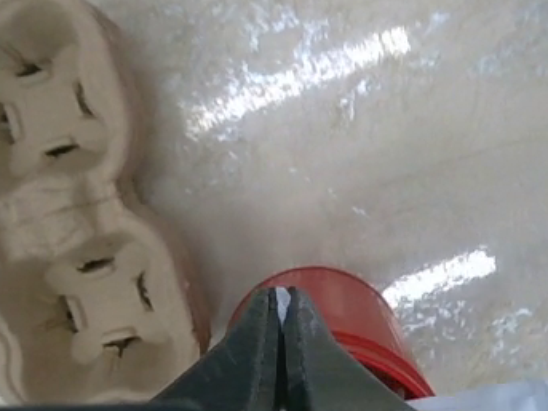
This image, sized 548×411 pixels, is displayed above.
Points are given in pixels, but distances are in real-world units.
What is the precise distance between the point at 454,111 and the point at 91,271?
0.718ft

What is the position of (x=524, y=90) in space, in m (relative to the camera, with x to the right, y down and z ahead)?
(0.141, -0.064, 0.350)

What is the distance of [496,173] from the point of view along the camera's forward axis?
1.165 feet

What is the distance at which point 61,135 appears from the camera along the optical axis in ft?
1.104

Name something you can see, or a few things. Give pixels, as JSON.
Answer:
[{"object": "red cup", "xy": [328, 319]}]

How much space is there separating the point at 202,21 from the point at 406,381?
234mm

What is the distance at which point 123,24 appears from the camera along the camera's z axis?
0.361 metres

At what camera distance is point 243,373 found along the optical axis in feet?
0.302

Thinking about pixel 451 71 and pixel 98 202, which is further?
pixel 451 71

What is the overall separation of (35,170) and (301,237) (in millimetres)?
148

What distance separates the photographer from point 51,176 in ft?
0.997

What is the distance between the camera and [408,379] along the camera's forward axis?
21.6 centimetres

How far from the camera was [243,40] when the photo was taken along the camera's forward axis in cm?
35.7

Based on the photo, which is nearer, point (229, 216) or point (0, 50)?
point (0, 50)

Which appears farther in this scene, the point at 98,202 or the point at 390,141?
the point at 390,141

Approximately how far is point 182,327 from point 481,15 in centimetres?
23.3

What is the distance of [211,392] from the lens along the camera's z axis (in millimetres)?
84

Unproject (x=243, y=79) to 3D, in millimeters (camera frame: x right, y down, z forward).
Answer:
(-17, -71, 359)
